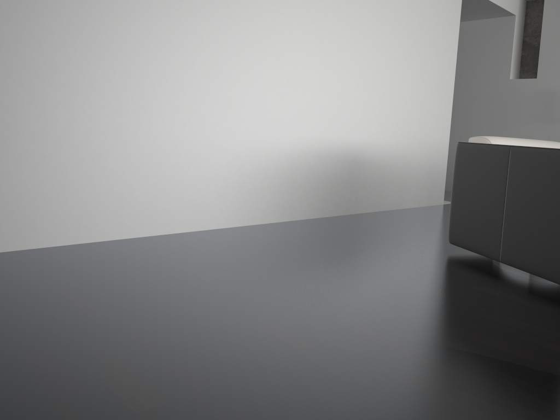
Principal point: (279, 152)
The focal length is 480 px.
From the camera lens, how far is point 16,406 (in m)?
1.06

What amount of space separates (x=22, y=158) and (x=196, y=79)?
1.04 meters

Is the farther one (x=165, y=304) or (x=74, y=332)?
(x=165, y=304)

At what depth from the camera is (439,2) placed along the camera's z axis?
15.3ft

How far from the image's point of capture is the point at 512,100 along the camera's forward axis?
591 centimetres

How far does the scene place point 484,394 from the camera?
126 cm

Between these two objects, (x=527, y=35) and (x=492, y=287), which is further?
(x=527, y=35)

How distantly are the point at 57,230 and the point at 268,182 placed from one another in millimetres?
1391

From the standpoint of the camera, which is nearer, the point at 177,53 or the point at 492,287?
the point at 492,287

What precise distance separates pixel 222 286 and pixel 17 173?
1104mm

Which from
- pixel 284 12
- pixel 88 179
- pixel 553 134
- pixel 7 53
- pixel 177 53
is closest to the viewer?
pixel 7 53

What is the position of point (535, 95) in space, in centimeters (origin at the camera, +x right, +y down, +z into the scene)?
(304, -68, 572)

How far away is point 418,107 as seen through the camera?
14.9ft

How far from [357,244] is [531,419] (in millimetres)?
1746

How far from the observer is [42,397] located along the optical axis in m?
1.10

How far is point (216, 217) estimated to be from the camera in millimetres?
3024

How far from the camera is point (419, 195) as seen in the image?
4.69 m

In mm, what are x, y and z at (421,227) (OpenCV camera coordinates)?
(1057, 565, 3601)

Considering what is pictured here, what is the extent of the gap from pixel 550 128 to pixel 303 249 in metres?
4.27

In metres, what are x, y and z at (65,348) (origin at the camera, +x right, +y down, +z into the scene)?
(-0.60, 0.55, 1.34)

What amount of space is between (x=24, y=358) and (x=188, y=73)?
183cm

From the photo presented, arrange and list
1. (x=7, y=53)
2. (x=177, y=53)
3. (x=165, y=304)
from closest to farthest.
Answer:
(x=165, y=304) < (x=7, y=53) < (x=177, y=53)

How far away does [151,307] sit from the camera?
1.69m
